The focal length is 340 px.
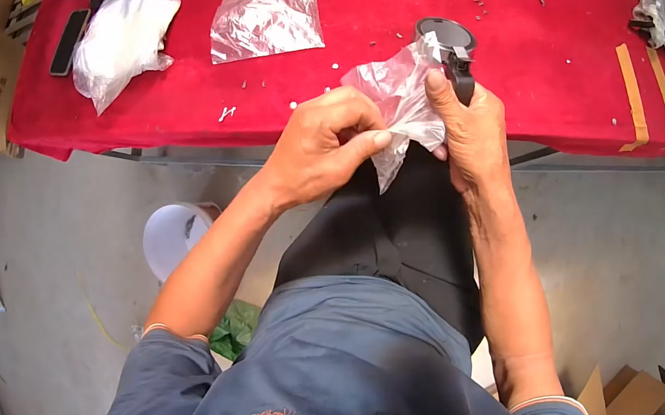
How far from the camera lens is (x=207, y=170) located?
48.63 inches

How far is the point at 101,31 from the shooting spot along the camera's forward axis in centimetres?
42.4

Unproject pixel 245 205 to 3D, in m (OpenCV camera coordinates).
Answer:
(-0.087, -0.001, 0.329)

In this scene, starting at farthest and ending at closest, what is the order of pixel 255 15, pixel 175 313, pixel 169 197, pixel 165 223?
pixel 169 197, pixel 165 223, pixel 255 15, pixel 175 313

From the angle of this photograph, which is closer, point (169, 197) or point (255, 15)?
point (255, 15)

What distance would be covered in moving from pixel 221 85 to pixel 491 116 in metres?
0.351

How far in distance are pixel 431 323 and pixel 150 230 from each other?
887 mm

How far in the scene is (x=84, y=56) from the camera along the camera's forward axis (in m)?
0.418

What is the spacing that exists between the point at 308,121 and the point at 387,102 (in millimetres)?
95

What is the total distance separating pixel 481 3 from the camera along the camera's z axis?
0.397m

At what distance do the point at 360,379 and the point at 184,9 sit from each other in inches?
22.44

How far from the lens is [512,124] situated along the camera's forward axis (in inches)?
15.86

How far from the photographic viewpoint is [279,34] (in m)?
0.415

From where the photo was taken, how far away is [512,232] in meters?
0.303

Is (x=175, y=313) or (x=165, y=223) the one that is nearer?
(x=175, y=313)

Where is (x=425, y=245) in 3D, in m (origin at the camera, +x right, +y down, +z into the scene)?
(0.140, 0.060, 0.495)

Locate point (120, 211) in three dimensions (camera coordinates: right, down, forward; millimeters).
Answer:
(-1006, 54, 1385)

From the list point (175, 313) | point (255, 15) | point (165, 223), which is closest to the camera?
point (175, 313)

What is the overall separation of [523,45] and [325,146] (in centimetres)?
35.2

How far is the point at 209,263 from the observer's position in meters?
0.334

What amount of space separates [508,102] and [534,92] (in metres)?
0.049

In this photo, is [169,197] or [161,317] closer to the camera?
[161,317]

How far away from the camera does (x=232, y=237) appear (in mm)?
328
